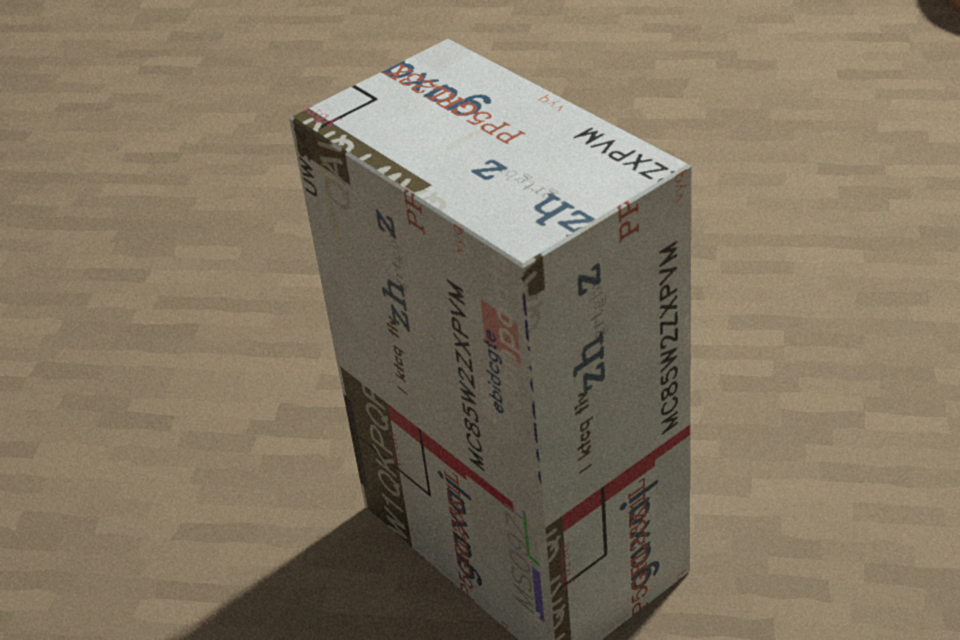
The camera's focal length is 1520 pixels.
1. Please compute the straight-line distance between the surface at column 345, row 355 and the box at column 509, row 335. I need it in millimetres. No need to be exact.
Roughly 109 mm
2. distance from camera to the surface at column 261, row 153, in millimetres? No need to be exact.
Roughly 746 mm
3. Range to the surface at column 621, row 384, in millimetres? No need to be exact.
Roughly 440 mm
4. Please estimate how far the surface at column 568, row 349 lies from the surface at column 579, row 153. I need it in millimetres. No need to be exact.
Roughly 55 mm
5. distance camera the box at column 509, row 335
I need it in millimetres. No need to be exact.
Roughly 408 mm
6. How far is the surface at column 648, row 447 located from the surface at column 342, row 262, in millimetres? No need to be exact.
Roughly 110 mm
